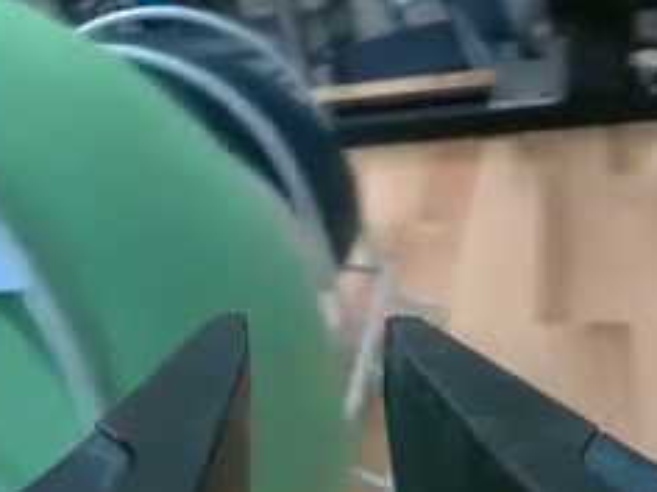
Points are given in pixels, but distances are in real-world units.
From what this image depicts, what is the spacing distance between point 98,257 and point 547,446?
0.148 meters

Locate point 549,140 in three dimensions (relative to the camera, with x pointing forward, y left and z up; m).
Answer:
(0.677, -0.160, 0.078)

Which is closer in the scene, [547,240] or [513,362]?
[513,362]

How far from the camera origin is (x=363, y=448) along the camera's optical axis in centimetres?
40.8

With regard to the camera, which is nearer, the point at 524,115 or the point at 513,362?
the point at 513,362

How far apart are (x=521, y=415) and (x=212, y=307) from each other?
14.4 cm

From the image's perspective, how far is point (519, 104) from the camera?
71.3cm

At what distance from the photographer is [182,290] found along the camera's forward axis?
21.3cm

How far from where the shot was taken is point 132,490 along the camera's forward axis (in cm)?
6.3

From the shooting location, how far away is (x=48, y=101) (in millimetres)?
207

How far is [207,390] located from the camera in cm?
8.2

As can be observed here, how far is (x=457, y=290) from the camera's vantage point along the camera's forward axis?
1.687 ft

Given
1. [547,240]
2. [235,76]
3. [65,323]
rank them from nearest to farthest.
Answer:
[65,323]
[235,76]
[547,240]

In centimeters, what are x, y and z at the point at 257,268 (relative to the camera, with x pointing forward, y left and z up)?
(22.8, 1.8, -0.5)

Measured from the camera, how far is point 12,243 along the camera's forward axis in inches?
7.62

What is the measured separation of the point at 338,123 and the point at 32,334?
55.8 cm

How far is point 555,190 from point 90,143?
0.445m

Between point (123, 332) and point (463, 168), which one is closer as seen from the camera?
point (123, 332)

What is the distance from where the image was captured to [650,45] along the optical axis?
2.344ft

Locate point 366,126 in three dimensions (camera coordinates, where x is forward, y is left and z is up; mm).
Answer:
(739, -29, 98)

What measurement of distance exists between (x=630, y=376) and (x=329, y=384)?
22.4 cm

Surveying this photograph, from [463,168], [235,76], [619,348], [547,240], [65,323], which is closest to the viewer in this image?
[65,323]

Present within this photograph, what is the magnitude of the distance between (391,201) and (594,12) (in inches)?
8.04
